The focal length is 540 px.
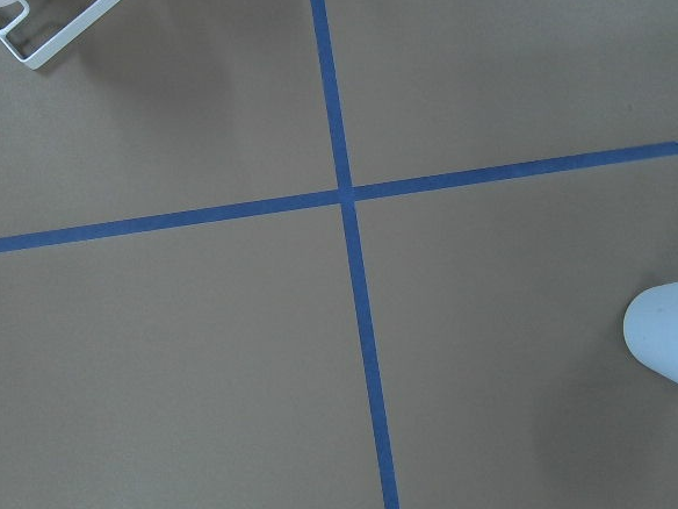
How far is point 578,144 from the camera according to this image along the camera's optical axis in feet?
1.24

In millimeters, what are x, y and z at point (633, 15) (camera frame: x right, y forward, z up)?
(207, 382, 168)

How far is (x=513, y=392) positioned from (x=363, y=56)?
0.26 meters

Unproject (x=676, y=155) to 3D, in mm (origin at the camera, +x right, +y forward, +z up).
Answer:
(235, 379, 69)

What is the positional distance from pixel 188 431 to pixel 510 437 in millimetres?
220

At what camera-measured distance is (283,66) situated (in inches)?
14.88

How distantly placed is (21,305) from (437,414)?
11.71 inches

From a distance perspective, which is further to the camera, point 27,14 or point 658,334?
point 27,14

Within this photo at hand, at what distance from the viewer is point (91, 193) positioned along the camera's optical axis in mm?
374

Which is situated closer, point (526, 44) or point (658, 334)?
point (658, 334)

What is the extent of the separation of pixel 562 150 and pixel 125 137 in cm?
30.5

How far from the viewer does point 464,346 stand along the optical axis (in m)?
0.37

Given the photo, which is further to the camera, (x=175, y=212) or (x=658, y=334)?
(x=175, y=212)

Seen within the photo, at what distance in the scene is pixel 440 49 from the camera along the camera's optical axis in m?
0.38

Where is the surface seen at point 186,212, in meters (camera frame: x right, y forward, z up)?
(-0.106, 0.374, 0.030)

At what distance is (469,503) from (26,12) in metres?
0.46

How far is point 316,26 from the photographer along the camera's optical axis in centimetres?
37.9

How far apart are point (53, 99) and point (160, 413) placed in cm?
23.2

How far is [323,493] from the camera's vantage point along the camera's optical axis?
1.213 feet

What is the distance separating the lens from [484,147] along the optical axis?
0.38m

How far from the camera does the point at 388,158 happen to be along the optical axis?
37.7 cm
